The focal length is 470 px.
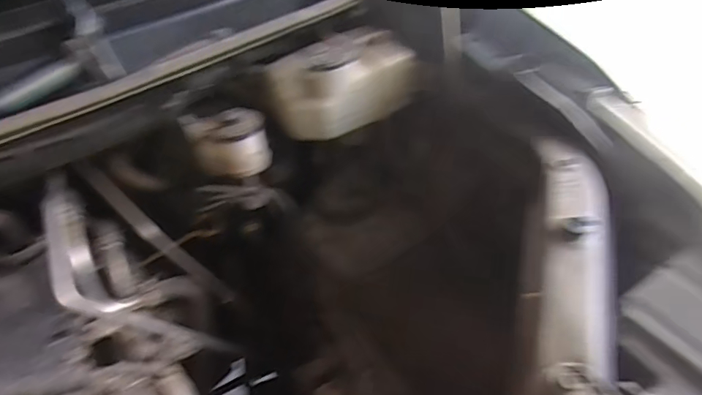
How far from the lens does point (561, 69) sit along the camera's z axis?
0.48 metres

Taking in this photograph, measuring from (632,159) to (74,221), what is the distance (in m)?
0.58

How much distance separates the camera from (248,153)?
0.57 meters

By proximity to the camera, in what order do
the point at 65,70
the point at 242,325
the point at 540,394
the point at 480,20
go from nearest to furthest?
the point at 540,394
the point at 65,70
the point at 480,20
the point at 242,325

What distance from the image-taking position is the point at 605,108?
45.6 cm

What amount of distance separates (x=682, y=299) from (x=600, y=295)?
5.8 cm

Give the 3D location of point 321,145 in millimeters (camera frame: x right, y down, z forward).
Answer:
(-48, -83, 752)

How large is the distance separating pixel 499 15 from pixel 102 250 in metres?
0.56

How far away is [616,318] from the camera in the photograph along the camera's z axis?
1.155 ft

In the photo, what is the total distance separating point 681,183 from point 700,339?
130mm

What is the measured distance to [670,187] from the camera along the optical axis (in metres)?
0.39

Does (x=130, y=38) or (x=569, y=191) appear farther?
(x=130, y=38)

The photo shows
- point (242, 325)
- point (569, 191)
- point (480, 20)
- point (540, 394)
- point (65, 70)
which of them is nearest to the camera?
point (540, 394)

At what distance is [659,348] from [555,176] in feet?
0.51

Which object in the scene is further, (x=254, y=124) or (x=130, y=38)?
(x=254, y=124)

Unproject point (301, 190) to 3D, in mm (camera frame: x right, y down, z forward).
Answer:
(-82, -12, 776)

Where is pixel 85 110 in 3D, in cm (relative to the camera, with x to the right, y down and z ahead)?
(-24.9, -8.2, 43.7)

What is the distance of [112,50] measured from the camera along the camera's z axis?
48.1 centimetres

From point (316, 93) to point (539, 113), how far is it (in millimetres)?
250

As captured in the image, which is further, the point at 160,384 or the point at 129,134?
the point at 129,134

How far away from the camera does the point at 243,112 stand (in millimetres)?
557

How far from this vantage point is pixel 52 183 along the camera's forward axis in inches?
23.58

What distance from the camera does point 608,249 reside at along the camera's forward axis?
377 mm
